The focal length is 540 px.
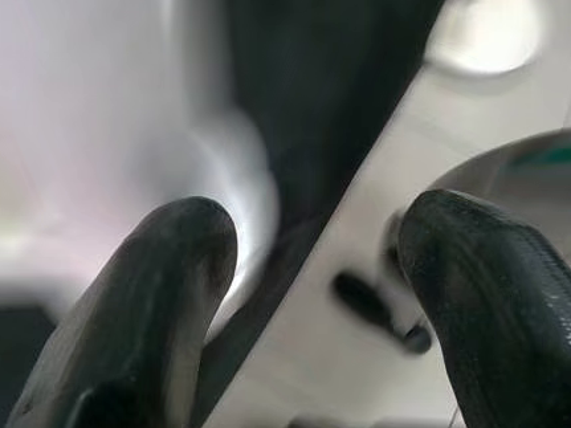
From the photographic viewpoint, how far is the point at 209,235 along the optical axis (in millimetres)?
87

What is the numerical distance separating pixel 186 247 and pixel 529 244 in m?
0.048

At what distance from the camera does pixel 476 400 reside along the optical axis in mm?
74

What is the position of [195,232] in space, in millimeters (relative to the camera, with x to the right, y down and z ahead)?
(-14, 3, 84)

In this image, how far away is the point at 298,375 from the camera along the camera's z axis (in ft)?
2.866

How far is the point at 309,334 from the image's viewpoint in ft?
2.906

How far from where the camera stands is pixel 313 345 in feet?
2.898

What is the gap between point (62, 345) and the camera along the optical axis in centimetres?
6.3

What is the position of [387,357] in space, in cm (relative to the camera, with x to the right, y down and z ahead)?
(16.4, 23.1, 88.5)

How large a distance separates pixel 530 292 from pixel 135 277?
0.162ft

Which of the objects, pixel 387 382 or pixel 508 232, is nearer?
pixel 508 232

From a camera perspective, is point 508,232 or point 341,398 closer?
point 508,232

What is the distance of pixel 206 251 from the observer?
0.275 ft

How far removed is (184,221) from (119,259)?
0.014 meters

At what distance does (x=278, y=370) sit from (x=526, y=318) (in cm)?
84.4

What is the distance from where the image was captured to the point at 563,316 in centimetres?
6.3

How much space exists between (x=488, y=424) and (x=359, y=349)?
0.841 meters

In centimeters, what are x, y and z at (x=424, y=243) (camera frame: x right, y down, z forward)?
(2.3, 0.5, 9.2)

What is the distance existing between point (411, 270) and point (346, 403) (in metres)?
0.827

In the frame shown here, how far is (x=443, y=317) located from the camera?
0.084 metres
